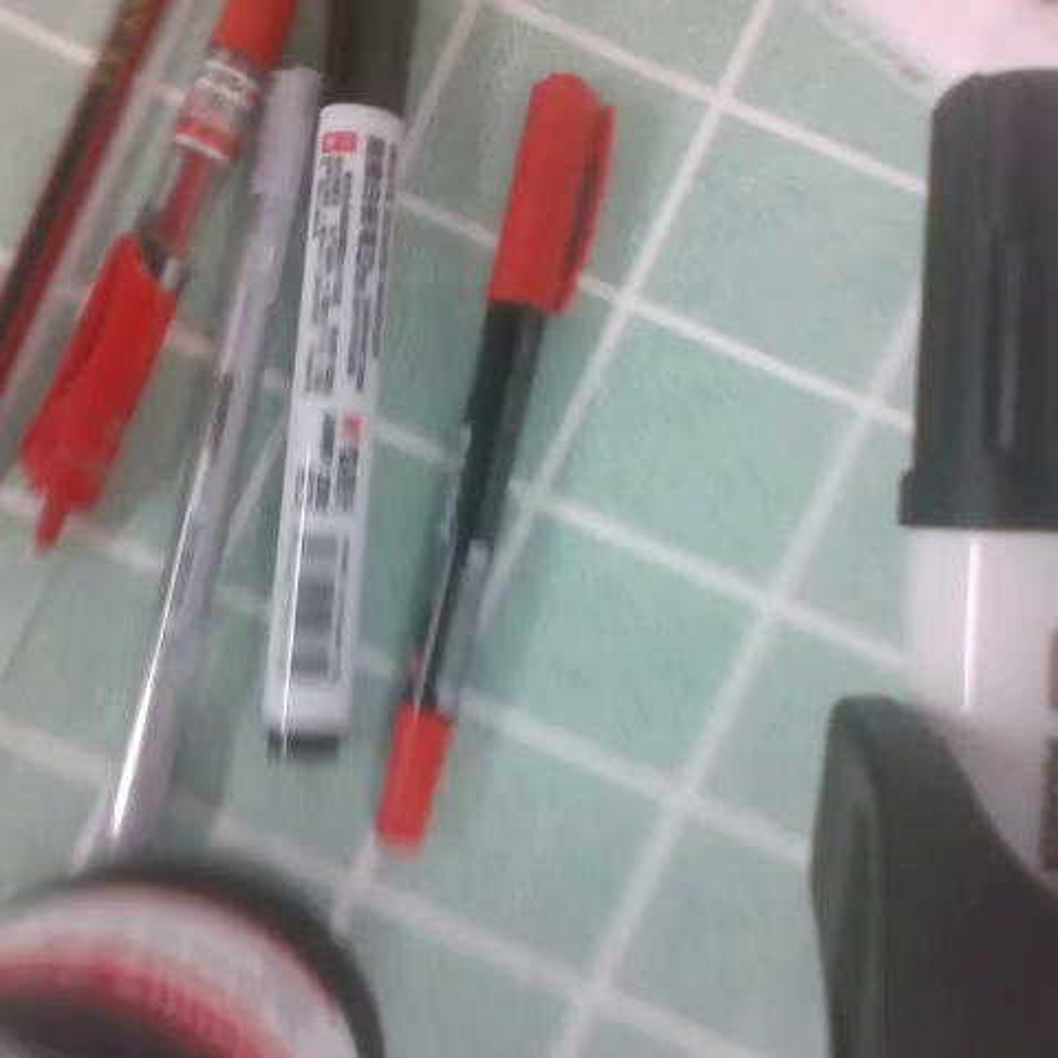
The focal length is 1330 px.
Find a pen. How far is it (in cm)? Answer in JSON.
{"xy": [560, 177], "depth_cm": 24.4}
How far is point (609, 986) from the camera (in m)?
0.252
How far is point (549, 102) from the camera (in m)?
0.245
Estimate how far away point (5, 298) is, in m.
0.245
